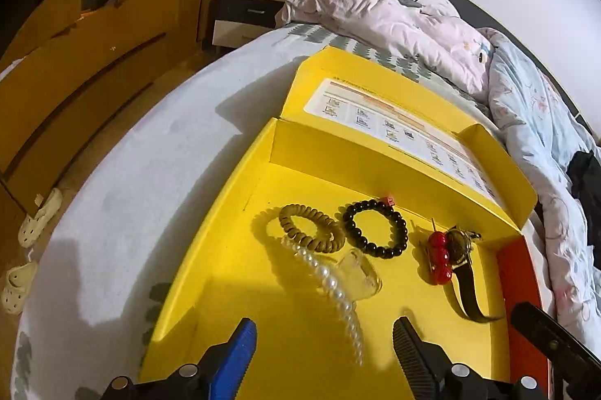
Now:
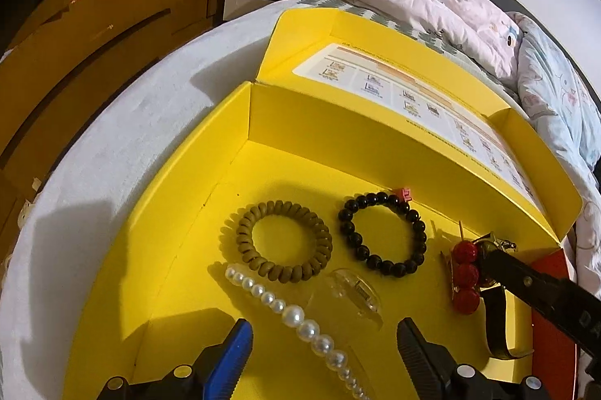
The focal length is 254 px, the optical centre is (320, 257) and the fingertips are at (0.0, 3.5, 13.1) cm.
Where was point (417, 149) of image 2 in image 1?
[398, 167]
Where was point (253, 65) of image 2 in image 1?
[266, 99]
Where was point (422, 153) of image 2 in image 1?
[401, 170]
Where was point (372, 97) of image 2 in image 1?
[362, 128]
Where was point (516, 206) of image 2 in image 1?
[479, 205]
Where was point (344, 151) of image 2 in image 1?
[342, 170]
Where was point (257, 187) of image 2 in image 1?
[281, 196]
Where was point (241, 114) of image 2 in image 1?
[268, 144]
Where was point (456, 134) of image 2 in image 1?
[427, 152]
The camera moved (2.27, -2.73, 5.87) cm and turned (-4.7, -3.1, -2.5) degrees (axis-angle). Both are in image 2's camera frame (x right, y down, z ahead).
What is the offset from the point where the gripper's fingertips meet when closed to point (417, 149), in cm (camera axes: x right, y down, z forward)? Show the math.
Match in image 1: (398, 167)
Lens distortion: too large to triangulate
Estimated depth ≈ 15.5 cm
Right of the camera ≈ 6.7 cm
Down from the camera ≈ -7.5 cm
From the fingertips = (right, down, depth) - fingertips = (6.7, -7.5, 15.5) - (0.0, 3.5, 13.1) = (6.7, -11.0, 2.4) cm
Would closing now pinch that exact spot? no
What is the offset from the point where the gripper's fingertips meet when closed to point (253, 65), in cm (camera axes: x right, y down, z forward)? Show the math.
Match in image 1: (266, 99)
Lens distortion: too large to triangulate
Estimated depth ≈ 19.6 cm
Right of the camera ≈ -6.8 cm
Down from the camera ≈ -19.5 cm
From the fingertips = (right, down, depth) - fingertips = (-6.8, -19.5, 19.6) - (0.0, 3.5, 13.1) = (-6.8, -23.0, 6.5) cm
Would closing now pinch that exact spot? no
